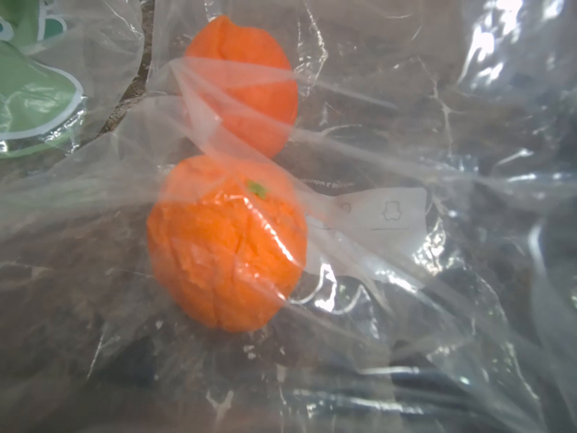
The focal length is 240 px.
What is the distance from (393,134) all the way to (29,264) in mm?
271

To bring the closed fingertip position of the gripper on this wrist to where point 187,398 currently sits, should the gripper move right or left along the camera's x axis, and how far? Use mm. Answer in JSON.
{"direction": "left", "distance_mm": 32}

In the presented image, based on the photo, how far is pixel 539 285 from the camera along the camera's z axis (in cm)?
16.6

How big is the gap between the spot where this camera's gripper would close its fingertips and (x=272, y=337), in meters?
0.017

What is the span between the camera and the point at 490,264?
0.547 feet

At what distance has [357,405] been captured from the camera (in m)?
0.104

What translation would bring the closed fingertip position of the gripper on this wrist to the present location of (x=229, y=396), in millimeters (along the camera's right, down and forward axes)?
(-16, 17, 0)

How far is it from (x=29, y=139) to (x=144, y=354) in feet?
0.446

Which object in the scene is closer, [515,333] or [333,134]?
[515,333]

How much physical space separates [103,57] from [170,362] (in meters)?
0.232

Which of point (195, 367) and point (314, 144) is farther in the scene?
point (314, 144)

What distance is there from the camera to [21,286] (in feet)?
0.326

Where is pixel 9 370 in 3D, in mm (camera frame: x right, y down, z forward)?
(-105, 54, 83)

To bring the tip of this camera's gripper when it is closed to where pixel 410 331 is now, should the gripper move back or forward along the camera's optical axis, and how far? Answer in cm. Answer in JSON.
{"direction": "forward", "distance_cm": 3.3}

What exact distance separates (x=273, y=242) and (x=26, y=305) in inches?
4.32

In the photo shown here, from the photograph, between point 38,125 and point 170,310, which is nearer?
point 170,310

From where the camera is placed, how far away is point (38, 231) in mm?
115

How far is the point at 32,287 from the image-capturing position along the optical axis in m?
0.100

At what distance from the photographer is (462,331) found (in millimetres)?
135

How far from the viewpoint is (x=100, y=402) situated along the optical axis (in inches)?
2.49

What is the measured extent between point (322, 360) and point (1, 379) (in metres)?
0.125

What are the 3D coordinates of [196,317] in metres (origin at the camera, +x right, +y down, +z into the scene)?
(-0.039, 0.039, 0.098)

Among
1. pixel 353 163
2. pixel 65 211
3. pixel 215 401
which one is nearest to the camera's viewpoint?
pixel 215 401

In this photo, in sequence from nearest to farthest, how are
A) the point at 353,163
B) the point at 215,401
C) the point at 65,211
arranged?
the point at 215,401, the point at 65,211, the point at 353,163

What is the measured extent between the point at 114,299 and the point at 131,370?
41mm

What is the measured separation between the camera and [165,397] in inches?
3.55

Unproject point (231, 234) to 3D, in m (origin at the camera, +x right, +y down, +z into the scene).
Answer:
(-0.023, 0.007, 0.095)
